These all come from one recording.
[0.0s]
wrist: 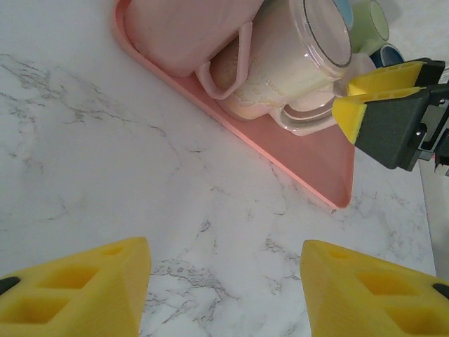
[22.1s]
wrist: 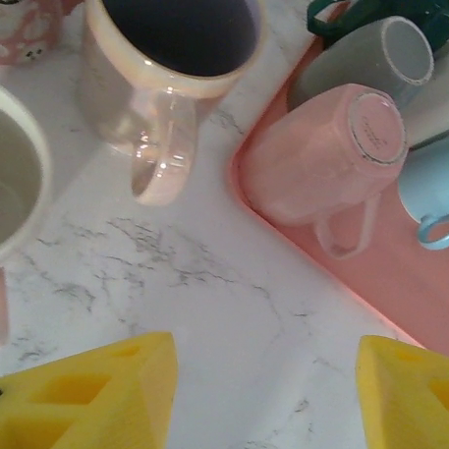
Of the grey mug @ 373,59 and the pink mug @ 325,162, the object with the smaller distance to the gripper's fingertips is the pink mug.
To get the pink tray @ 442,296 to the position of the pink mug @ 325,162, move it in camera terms 6 in left, 4 in up and 7 in back.
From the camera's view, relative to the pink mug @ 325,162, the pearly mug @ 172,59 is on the left.
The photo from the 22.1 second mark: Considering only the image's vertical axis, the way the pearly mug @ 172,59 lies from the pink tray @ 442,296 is up.
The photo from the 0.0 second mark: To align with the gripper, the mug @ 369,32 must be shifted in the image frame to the left.
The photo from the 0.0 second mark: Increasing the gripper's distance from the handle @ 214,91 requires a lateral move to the right.
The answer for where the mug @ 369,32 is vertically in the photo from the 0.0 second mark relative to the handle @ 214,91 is up.
